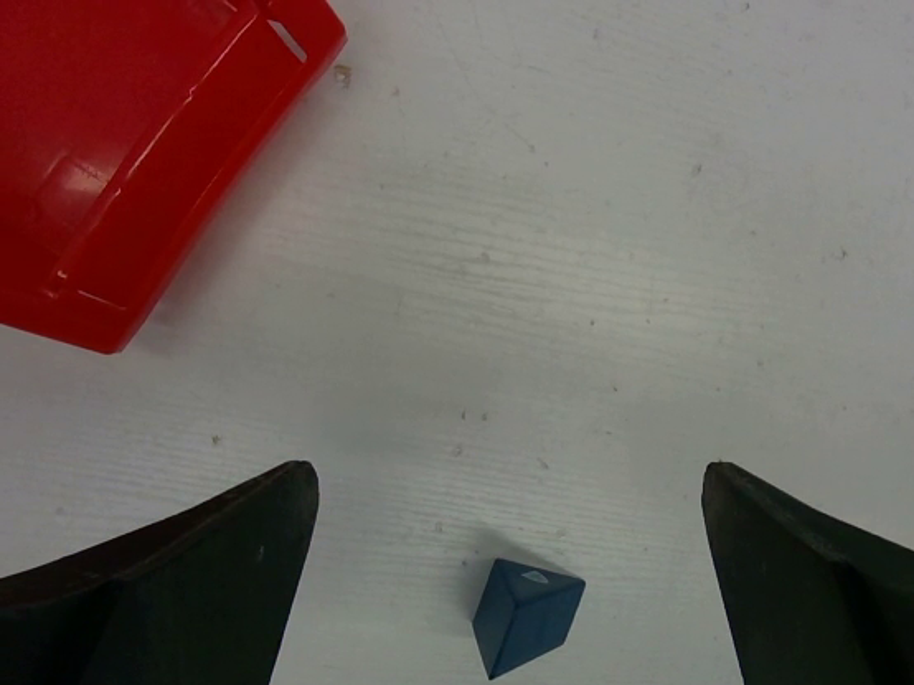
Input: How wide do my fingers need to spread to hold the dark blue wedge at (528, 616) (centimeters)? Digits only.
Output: 3.8
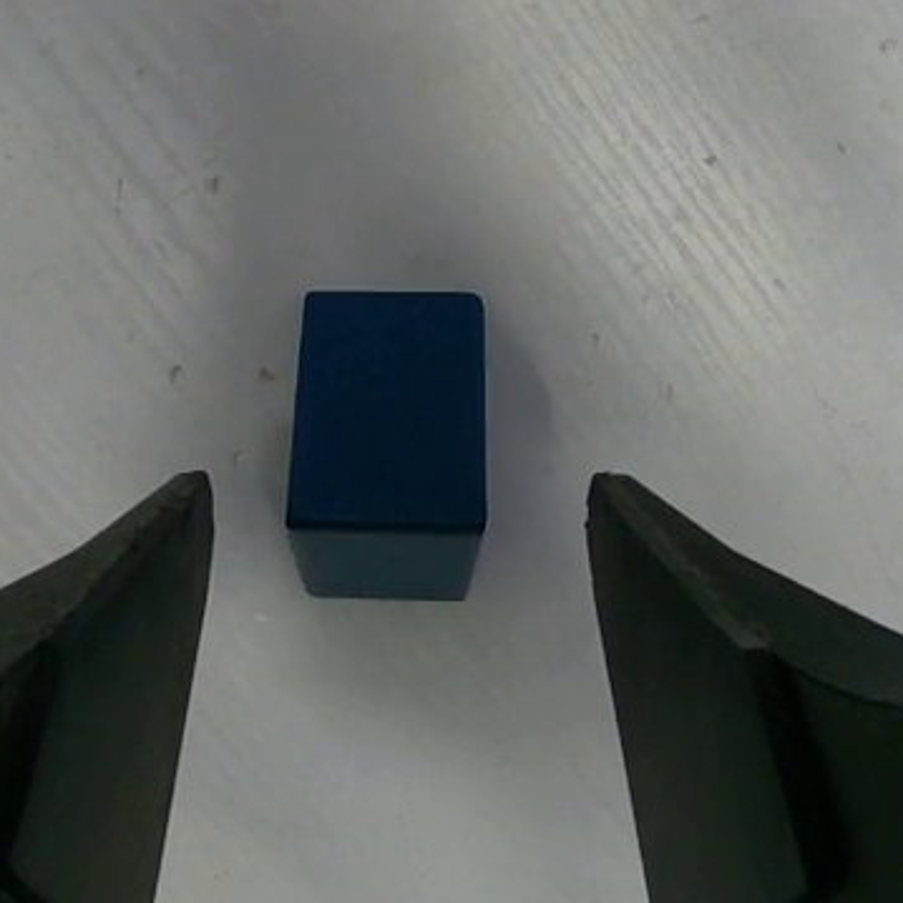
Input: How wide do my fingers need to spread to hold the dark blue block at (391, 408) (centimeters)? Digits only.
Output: 2.8
